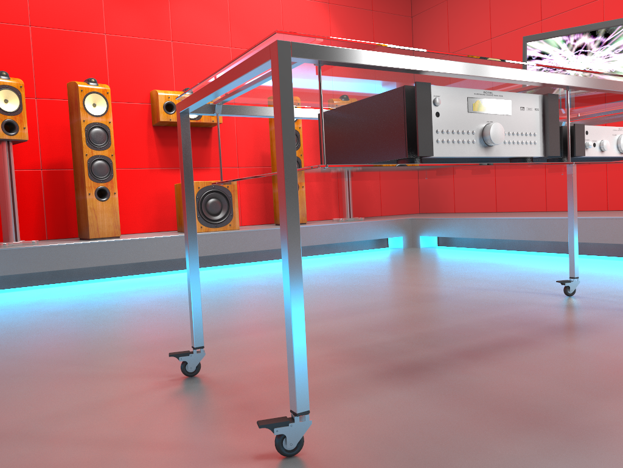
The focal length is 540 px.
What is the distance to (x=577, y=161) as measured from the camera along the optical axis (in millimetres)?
1524

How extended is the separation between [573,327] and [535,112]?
0.75 m

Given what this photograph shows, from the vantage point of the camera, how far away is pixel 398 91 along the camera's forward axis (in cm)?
108

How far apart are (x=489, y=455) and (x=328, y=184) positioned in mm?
4259

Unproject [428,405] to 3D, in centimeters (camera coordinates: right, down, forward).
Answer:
(23, 34, 108)

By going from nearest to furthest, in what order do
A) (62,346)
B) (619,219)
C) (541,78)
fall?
(541,78)
(62,346)
(619,219)

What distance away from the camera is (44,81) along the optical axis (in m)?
3.82

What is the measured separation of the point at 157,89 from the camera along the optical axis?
4.22 m

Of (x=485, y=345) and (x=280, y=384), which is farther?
(x=485, y=345)

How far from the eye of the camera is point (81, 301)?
262 centimetres

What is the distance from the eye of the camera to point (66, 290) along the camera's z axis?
3002mm

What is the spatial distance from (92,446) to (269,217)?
3803 millimetres

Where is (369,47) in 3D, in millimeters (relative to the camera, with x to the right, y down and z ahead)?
(103, -329, 956)

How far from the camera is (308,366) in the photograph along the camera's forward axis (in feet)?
4.54

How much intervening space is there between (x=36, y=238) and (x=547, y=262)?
134 inches

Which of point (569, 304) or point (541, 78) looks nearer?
point (541, 78)

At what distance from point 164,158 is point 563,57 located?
3.15 metres

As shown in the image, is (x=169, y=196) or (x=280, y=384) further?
(x=169, y=196)

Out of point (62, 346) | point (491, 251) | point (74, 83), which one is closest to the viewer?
point (62, 346)

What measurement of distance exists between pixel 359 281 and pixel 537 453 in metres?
1.95

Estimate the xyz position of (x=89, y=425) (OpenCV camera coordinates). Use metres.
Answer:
(-0.44, 0.38, 1.07)

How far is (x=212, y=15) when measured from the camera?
4.43m

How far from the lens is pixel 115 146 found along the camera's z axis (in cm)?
408
